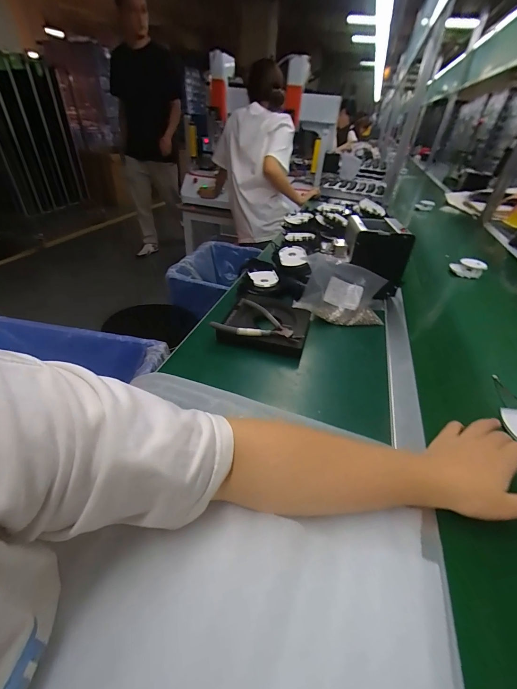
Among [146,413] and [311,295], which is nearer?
[146,413]

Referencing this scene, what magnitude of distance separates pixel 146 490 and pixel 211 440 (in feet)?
0.218

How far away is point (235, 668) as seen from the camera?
21.4 cm

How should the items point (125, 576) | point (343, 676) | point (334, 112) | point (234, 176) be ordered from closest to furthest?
point (343, 676) → point (125, 576) → point (234, 176) → point (334, 112)

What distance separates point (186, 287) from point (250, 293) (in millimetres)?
527

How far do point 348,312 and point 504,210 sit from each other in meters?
1.308

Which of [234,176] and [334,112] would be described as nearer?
[234,176]

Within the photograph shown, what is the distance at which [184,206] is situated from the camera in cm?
197.0

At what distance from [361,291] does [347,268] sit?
0.053 metres

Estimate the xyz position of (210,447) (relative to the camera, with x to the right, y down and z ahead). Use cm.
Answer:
(-4.1, 8.9, 25.3)

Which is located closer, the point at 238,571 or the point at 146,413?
the point at 146,413

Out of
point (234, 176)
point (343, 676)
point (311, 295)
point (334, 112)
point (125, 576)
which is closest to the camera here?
point (343, 676)

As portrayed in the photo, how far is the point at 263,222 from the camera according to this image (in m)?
1.475

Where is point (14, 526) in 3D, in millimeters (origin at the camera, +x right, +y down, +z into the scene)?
(-142, 106, 170)

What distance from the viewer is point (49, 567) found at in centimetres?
21.6

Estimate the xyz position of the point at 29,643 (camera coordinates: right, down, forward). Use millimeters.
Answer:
(-139, 181, 176)

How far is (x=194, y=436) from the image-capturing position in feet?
0.796

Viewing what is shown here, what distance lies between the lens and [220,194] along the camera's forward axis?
186.9 centimetres

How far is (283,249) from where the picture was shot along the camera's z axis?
2.303ft

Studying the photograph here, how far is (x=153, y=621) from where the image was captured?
23.0cm

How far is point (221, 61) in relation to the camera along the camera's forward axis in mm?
1816

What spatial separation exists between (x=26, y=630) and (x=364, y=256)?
2.246 feet

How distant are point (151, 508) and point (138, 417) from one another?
0.225 ft
